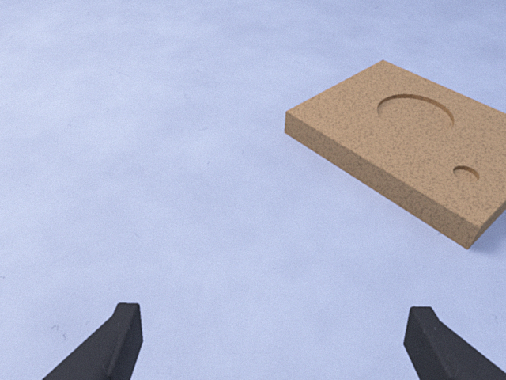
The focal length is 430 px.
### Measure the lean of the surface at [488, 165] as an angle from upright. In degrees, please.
90

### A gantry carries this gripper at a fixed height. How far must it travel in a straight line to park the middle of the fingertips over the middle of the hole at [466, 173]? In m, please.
0.155

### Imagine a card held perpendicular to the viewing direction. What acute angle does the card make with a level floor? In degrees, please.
46

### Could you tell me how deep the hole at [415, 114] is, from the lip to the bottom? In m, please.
0.003

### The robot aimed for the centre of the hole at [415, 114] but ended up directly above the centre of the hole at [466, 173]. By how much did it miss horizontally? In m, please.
0.061

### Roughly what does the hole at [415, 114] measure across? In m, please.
0.050

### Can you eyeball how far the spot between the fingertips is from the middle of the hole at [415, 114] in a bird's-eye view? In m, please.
0.194

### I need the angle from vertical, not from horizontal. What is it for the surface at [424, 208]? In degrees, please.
0

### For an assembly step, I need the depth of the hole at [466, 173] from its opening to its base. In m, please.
0.003

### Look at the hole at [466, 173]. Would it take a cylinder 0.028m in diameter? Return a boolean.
false

